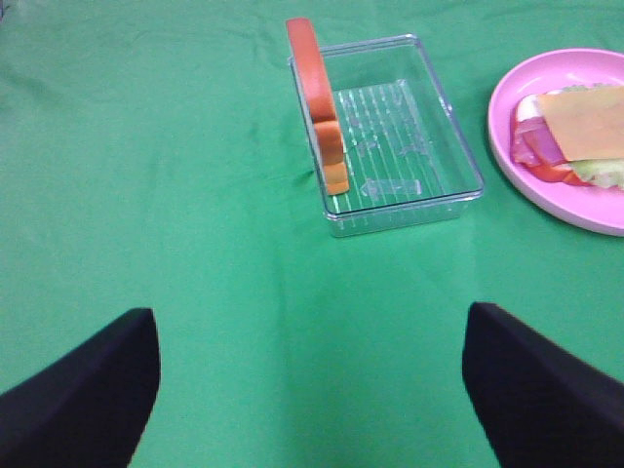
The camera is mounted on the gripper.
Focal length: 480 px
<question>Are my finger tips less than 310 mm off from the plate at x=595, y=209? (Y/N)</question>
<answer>N.</answer>
